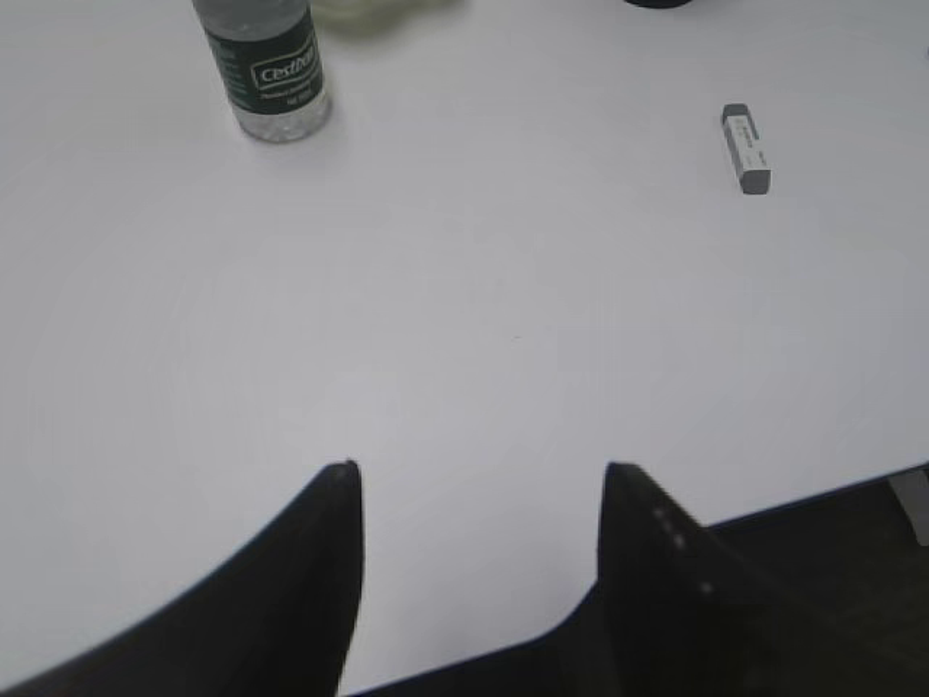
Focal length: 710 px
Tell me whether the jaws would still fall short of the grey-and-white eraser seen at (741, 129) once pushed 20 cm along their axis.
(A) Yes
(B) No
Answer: A
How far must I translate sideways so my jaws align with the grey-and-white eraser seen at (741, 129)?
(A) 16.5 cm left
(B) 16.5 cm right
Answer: B
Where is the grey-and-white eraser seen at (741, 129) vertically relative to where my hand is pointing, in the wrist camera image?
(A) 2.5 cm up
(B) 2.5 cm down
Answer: A
